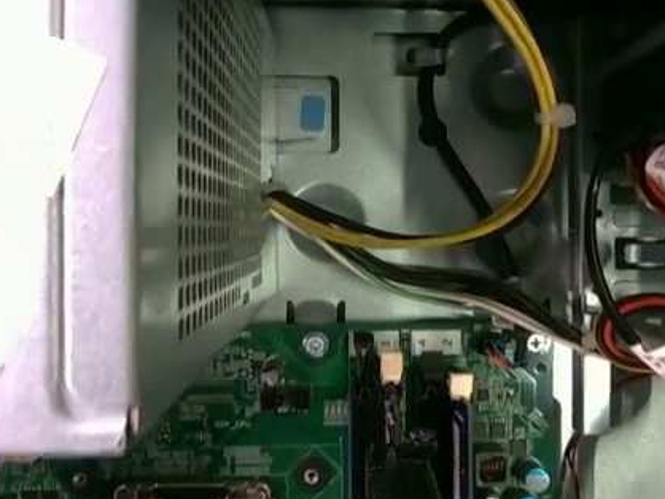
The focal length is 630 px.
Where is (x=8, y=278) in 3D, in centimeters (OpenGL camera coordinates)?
(-3.3, -0.3, -6.6)

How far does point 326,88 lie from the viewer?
218 millimetres

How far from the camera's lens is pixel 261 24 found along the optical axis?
17.3 centimetres

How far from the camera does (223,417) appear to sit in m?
0.210

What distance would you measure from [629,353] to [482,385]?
47 mm

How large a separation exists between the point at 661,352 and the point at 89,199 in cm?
11.8

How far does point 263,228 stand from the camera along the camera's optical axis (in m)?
0.185

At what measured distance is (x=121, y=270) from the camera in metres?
0.066

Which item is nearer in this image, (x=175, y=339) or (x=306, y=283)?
(x=175, y=339)

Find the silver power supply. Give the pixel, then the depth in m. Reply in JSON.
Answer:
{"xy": [11, 118], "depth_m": 0.065}

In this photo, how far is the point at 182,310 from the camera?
3.43 inches

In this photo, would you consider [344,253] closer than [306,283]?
Yes

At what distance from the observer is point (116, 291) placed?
6.6 cm

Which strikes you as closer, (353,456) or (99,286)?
(99,286)

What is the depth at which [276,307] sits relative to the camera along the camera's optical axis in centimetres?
21.7

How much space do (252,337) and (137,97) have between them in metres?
0.149

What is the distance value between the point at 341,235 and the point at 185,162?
9.8cm

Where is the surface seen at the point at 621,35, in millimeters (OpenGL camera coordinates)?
(99, 73, -208)
